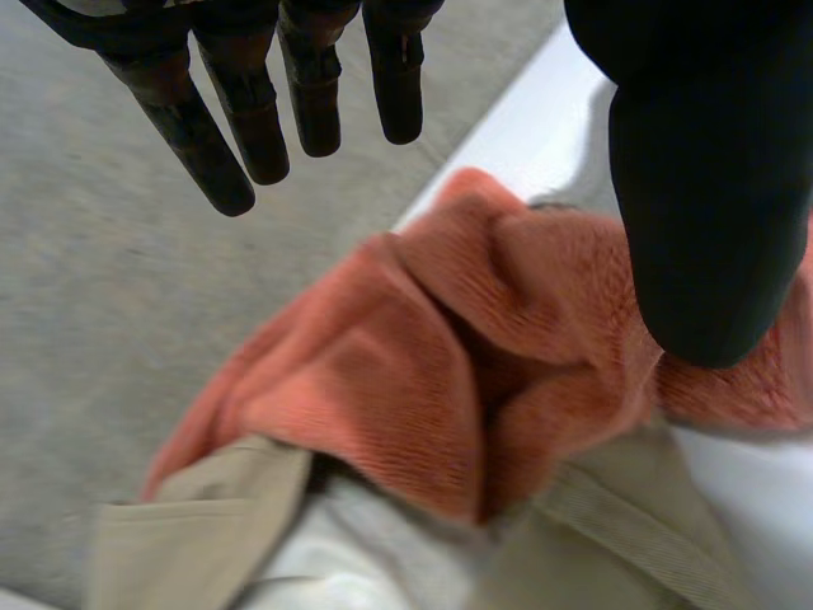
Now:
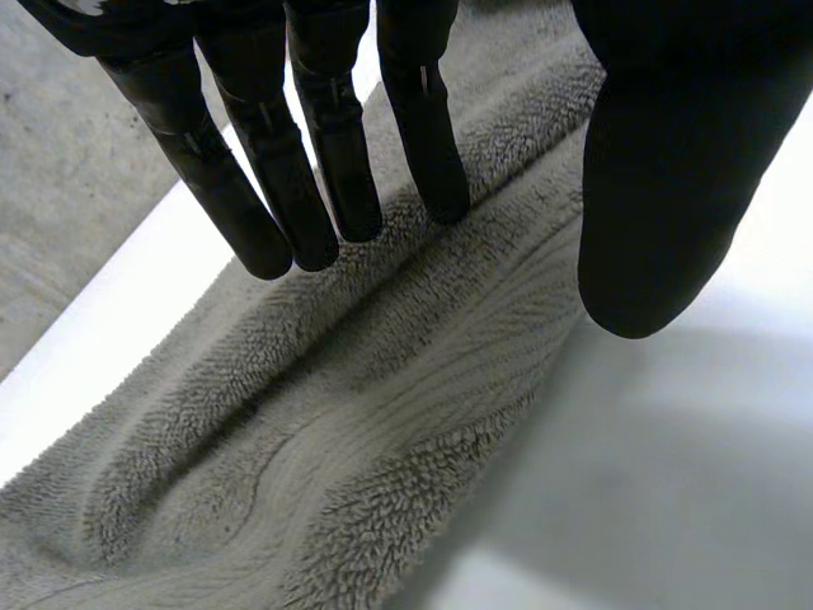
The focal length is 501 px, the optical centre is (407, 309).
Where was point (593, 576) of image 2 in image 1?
out of view
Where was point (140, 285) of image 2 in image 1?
[548, 125]
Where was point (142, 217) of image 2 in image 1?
[509, 84]
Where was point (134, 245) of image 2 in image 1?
[512, 104]
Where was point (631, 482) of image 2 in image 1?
out of view
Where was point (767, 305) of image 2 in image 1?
out of view
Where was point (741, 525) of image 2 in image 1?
out of view
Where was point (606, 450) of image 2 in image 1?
out of view
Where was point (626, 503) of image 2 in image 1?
out of view
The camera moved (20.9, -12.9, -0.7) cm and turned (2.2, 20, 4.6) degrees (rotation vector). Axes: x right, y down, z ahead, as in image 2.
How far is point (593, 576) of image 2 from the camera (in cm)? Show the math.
Match in image 1: out of view, so can't triangulate
Estimated depth ≈ 15.6 cm
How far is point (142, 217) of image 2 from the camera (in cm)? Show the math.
Match in image 1: (509, 84)
Lens distortion: small
Without the rotation = (509, 84) rotated by (-2.2, -20, -4.6) degrees = (315, 107)
Shift in x = 315 - 142 = 173 px
Pixels from centre = 315 - 407 = -92 px
Depth = (focal length · move right - pixels from centre · move ahead) / shift = (501 · 20.9 - (-92) · (-0.7)) / 173 = (10470.9 - 64.4) / 173 = 10406.5 / 173 = 60.2 cm
